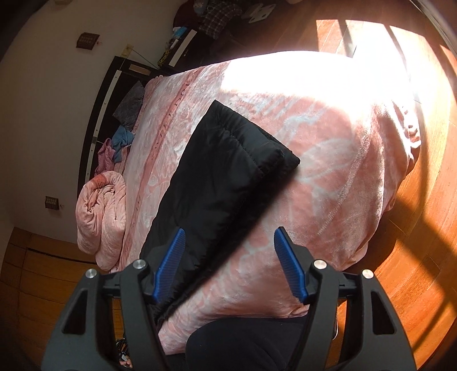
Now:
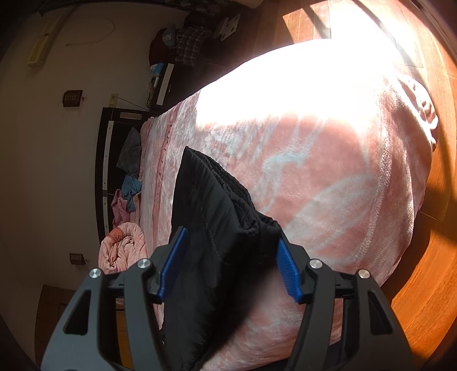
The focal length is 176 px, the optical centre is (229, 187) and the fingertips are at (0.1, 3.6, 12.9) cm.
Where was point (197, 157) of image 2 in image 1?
[229, 108]
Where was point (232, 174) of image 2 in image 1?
[257, 124]
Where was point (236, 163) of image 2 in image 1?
[261, 118]
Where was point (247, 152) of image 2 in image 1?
[273, 112]
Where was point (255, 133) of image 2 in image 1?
[281, 101]
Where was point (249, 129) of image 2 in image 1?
[277, 97]
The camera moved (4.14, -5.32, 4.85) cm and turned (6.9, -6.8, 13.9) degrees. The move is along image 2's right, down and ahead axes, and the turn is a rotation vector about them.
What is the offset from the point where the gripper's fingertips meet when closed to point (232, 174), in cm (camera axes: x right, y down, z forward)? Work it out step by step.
In image 1: (257, 124)
Lens distortion: too large to triangulate
Depth ≈ 18.0 cm
Right of the camera = (x − centre x) × depth / focal length = (232 − 229) × 18.0 / 176 = 0.3 cm
Down from the camera = (y − centre y) × depth / focal length = (174 − 187) × 18.0 / 176 = -1.3 cm
Offset = (right, down, depth) − fingertips = (0.3, -1.3, 18.0) − (0.1, 3.6, 12.9) = (0.2, -4.9, 5.1) cm
Between the fingers? no
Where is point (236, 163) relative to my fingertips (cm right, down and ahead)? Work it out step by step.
In image 1: (261, 118)
Lens distortion: too large to triangulate
Depth ≈ 17.5 cm
Right of the camera = (x − centre x) × depth / focal length = (236 − 229) × 17.5 / 176 = 0.7 cm
Down from the camera = (y − centre y) × depth / focal length = (163 − 187) × 17.5 / 176 = -2.4 cm
Offset = (right, down, depth) − fingertips = (0.7, -2.4, 17.5) − (0.1, 3.6, 12.9) = (0.6, -6.0, 4.6) cm
Between the fingers? no
